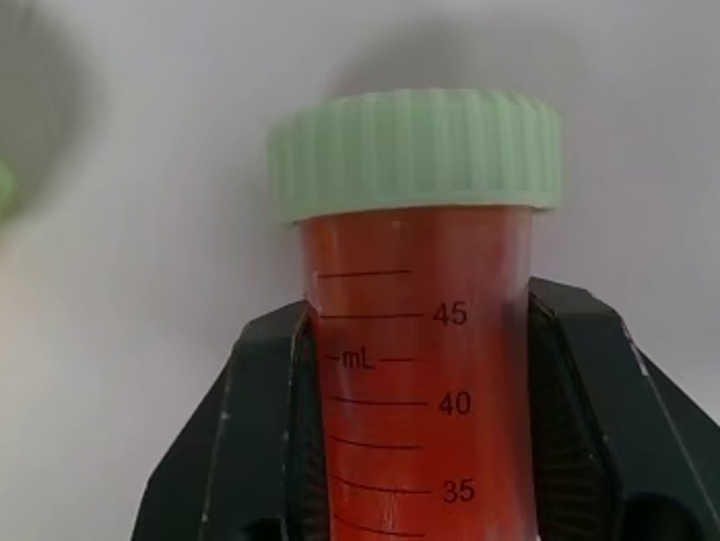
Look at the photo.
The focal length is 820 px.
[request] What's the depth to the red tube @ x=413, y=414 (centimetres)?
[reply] 8.8
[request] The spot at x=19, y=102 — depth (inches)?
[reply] 4.2
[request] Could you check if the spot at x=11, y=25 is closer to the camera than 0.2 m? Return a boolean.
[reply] true
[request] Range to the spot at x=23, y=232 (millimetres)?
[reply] 108
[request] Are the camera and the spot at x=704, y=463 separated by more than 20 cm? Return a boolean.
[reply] false
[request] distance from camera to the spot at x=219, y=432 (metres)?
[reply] 0.074
